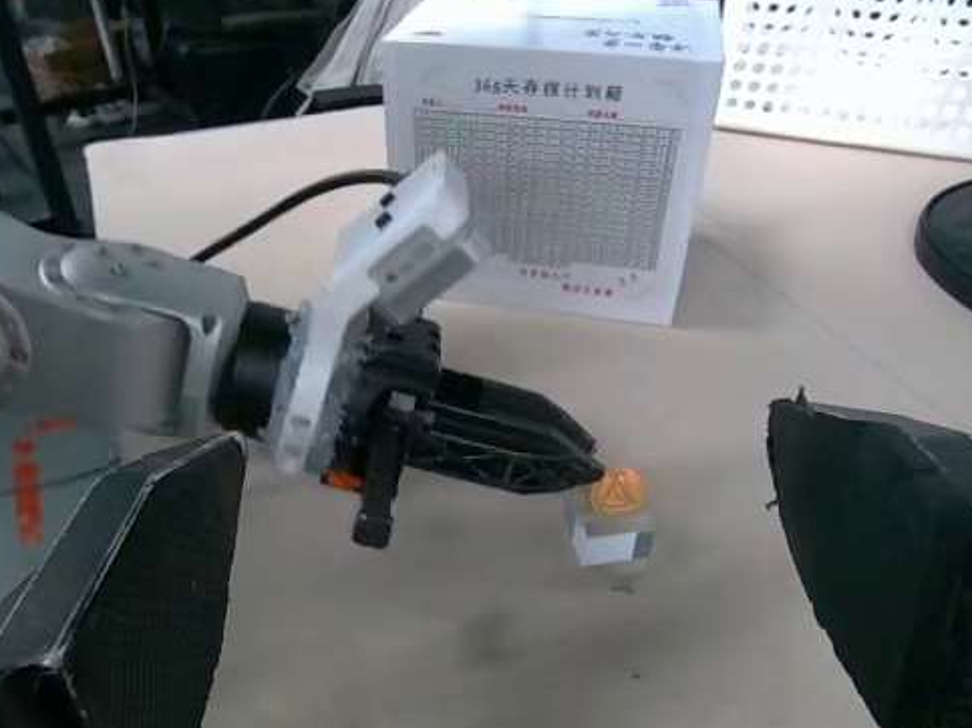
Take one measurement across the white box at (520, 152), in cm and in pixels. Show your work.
True size ~ 16.1 cm
Endpoints: (389, 146), (703, 162)
Apparent size = sqrt((703 - 389)**2 + (162 - 146)**2) = 314 px
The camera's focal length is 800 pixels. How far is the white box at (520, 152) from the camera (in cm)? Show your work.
Distance = focal length * true size / apparent size = 800 * 16.1 / 314 = 41.0 cm
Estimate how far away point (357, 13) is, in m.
1.396
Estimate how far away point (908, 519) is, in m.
0.072
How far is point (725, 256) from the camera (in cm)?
49.7
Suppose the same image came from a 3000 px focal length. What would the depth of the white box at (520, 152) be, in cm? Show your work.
Distance = focal length * true size / apparent size = 3000 * 16.1 / 314 = 153.8 cm
